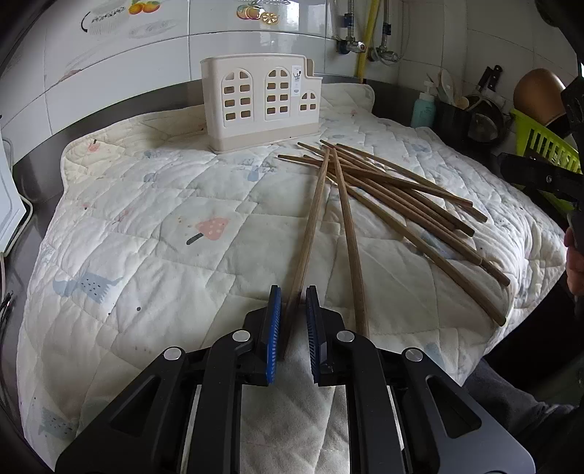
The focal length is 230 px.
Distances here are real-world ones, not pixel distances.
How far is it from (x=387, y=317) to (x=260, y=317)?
0.075m

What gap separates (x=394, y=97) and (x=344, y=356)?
80.1 cm

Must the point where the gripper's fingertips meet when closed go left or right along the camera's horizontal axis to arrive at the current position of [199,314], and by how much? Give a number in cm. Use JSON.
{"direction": "left", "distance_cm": 5.4}

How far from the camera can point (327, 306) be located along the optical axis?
124 mm

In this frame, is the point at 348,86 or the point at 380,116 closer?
the point at 348,86

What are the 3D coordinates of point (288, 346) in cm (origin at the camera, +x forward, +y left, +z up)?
(10.5, 0.3, -5.6)

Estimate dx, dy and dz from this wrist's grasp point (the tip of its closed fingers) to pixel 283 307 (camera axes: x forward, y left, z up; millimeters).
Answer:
(-9, 6, -5)

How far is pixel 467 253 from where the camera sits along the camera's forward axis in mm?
149

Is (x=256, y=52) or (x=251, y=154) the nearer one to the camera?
(x=251, y=154)

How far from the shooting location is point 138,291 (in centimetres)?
12.0

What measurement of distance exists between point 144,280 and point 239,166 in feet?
0.585

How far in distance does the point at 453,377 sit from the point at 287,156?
278mm

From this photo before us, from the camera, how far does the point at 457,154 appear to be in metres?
0.378

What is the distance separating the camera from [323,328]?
8.1cm

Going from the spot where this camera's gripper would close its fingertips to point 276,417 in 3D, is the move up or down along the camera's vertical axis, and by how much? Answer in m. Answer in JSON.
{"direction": "down", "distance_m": 0.046}

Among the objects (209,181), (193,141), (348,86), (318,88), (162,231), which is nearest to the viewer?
(162,231)

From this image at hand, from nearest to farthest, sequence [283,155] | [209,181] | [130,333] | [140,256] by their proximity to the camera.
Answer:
[130,333] → [140,256] → [209,181] → [283,155]

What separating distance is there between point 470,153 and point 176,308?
2.249 feet

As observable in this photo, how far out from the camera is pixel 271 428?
2.82 inches

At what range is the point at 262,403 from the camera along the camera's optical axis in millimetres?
81

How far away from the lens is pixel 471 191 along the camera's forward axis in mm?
247

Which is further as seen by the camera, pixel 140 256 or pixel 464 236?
pixel 464 236

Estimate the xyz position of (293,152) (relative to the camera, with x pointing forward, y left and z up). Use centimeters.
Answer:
(29.2, 0.2, 11.4)

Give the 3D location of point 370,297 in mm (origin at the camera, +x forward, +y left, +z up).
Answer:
(128, -46, -37)

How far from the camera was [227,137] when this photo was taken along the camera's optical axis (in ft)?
0.937

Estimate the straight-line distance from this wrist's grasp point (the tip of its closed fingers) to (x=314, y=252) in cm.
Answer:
3.7

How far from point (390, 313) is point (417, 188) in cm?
15.5
